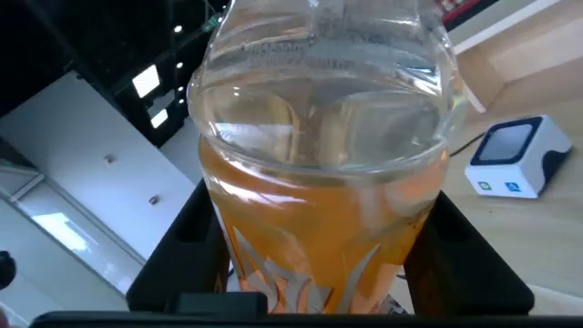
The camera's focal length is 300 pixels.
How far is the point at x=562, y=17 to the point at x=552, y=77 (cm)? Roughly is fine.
11 cm
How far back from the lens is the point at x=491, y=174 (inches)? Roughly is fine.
17 in
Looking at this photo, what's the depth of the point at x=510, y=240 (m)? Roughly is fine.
0.38 m
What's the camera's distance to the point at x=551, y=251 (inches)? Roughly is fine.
13 in
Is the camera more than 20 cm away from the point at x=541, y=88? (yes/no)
yes
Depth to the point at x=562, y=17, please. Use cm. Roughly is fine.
54 cm
